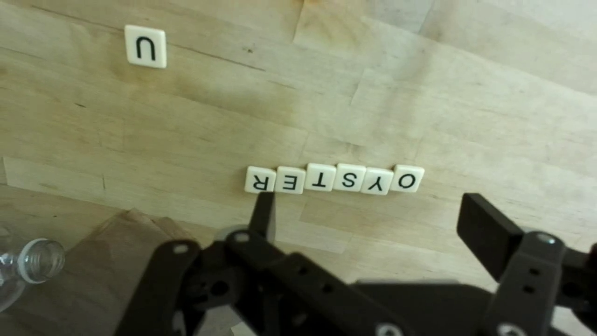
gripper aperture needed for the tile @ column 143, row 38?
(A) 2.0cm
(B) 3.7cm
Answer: (A) 2.0cm
